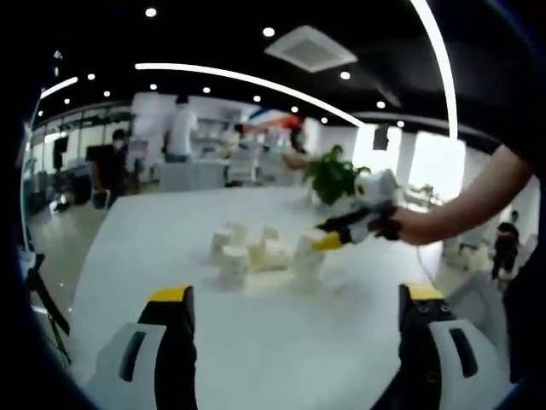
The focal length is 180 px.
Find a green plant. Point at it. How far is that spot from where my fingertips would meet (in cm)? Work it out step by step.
Where the fingertips would meet: pixel (287, 280), depth ≈ 12.4 cm
Green plant: pixel (333, 175), depth ≈ 80.0 cm
Forward = object depth − fingertip depth = 80.0 − 12.4 = 67.6 cm
Right of the fingertips ≈ 19.2 cm
Down from the fingertips ≈ -20.7 cm
Straight-line distance = √(forward² + right² + down²) = √(67.6² + 19.2² + (-20.7)²) = 73.3 cm
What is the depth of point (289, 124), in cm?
564.5
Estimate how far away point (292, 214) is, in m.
0.84
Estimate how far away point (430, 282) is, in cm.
39.9
